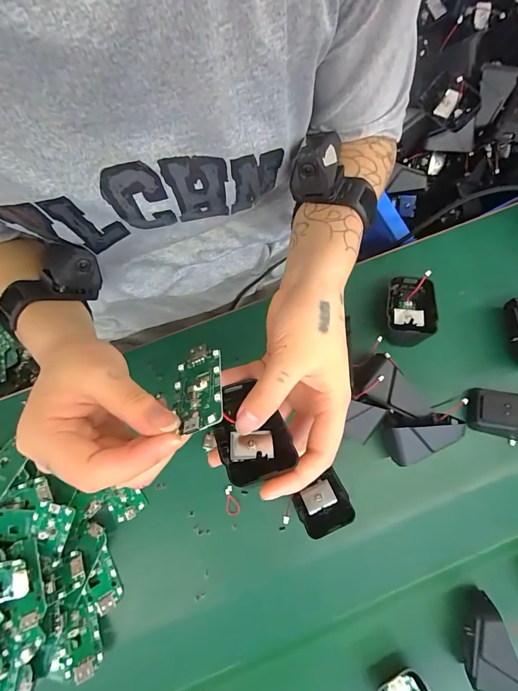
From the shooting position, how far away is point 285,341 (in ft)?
0.725

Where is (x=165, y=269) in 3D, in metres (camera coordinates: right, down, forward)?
(-0.101, -0.082, 0.385)

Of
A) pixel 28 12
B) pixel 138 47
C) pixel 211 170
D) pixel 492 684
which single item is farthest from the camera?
pixel 492 684

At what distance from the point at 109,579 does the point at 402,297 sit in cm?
38.4

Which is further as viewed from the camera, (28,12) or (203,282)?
(203,282)

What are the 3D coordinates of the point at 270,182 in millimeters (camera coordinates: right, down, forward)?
(9, -134, 295)

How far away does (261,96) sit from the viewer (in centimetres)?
21.5

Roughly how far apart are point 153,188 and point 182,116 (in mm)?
58

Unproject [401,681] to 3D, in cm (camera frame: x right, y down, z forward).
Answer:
(11.9, 28.1, 30.0)

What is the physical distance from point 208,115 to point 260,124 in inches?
1.49

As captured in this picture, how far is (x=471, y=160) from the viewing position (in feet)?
1.527

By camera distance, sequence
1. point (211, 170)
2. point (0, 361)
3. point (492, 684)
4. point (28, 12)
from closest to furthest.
point (28, 12)
point (211, 170)
point (492, 684)
point (0, 361)

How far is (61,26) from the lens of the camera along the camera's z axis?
0.513ft

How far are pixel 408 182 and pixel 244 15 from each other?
355 millimetres

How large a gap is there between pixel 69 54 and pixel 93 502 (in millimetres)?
325

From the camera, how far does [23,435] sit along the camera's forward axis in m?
0.186

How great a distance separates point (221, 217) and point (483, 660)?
1.412 feet

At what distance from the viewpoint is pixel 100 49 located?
16.6cm

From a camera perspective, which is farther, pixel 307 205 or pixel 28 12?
pixel 307 205

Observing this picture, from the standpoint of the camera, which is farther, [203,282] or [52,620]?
[203,282]

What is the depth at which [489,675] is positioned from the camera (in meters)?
0.288

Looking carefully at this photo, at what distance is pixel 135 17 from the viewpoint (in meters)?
0.160

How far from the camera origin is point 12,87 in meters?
0.178
